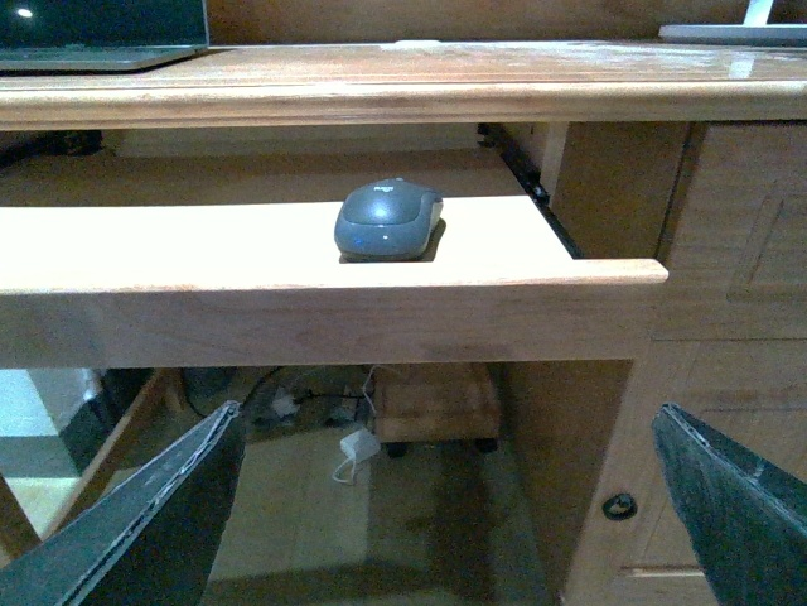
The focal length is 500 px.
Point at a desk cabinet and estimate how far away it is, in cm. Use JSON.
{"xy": [706, 317], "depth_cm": 46.1}
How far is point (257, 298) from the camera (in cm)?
23.5
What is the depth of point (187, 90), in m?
0.358
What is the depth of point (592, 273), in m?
0.239
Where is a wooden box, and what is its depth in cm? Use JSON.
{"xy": [435, 404], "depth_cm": 108.7}
